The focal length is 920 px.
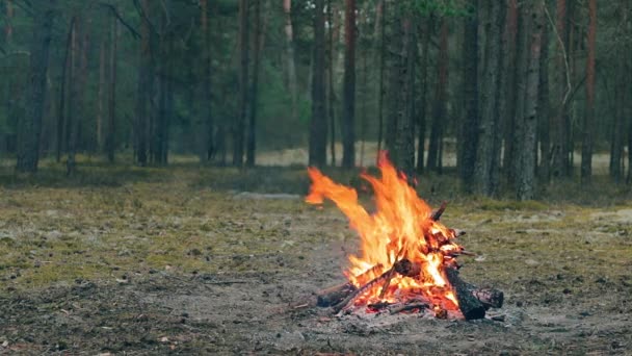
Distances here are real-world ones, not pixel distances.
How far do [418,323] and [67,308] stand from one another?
3692mm

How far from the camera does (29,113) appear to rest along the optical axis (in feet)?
107

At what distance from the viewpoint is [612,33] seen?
38188mm

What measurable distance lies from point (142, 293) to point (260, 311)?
1.64 m

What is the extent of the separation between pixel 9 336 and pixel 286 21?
51.9 m

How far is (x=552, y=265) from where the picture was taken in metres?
13.6

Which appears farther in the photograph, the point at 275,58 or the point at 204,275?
the point at 275,58

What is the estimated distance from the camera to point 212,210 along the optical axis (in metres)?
22.2

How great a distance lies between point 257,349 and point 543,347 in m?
2.56

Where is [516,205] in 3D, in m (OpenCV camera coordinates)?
(5.15, 0.71, 23.75)

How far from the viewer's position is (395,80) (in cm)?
3269

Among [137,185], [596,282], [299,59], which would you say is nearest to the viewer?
[596,282]

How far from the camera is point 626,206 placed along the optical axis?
2439cm

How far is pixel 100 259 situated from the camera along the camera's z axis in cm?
1366

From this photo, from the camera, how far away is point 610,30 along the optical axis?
38812mm

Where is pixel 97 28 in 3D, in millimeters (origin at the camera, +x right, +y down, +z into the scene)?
(-15428, -10518, 65125)

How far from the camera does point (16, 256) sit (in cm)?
1366

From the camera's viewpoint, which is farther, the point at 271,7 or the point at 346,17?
the point at 271,7

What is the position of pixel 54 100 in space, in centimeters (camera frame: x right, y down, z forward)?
(-1939, -574, 6850)

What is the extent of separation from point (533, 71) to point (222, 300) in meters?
15.2

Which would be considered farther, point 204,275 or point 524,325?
point 204,275

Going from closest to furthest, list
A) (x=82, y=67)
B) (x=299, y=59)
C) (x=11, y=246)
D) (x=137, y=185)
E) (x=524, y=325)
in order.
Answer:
(x=524, y=325) < (x=11, y=246) < (x=137, y=185) < (x=82, y=67) < (x=299, y=59)

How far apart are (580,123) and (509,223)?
146 ft
